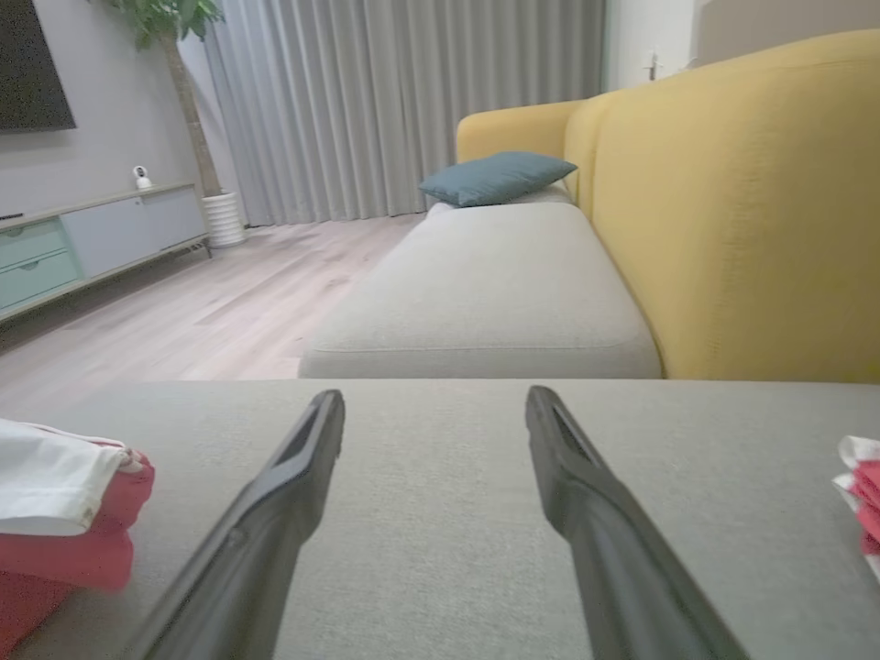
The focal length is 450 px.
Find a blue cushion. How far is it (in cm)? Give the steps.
Pixel: (483, 181)
Edges: (431, 196), (564, 161)
Apparent span = √((564 − 431)² + (196 − 161)²) = 138 px
Real span ≈ 51.5 cm
Depth = focal length × real span / apparent span = 450 × 51.5 / 138 = 167.9 cm
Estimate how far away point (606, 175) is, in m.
1.21
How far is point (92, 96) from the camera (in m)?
2.57
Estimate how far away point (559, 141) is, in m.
2.55
